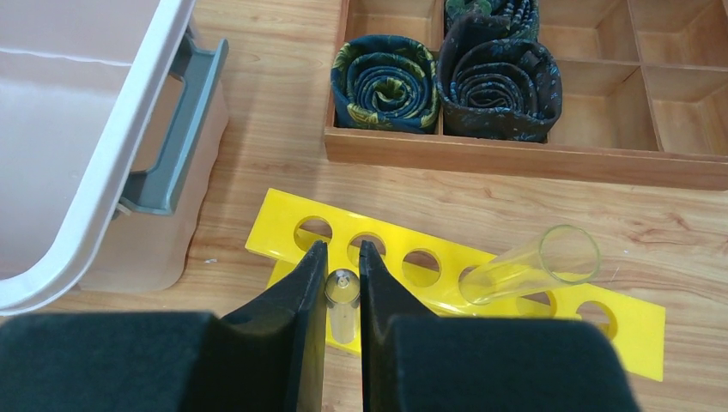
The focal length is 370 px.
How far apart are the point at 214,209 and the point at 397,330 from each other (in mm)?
303

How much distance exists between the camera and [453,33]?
0.26 meters

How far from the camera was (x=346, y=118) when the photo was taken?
0.908 ft

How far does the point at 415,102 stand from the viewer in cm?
29.8

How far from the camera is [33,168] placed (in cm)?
32.0

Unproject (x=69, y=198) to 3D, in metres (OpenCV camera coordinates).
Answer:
(-0.248, -0.004, 0.310)

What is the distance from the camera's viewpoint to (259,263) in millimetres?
295

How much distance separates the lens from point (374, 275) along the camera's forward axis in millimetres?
104

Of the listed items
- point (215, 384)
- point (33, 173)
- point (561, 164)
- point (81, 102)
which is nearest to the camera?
point (215, 384)

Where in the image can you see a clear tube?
(341, 296)

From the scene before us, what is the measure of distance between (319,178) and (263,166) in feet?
0.17

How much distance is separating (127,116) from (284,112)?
0.18 metres

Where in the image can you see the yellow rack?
(601, 331)

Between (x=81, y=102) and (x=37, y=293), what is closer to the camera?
(x=37, y=293)

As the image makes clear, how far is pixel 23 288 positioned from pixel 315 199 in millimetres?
197

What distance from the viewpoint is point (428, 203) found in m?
0.31

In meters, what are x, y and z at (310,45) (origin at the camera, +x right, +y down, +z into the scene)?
(-0.050, -0.159, 0.369)

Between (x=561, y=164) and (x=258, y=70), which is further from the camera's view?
(x=258, y=70)

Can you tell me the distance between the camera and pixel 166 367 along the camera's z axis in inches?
1.23
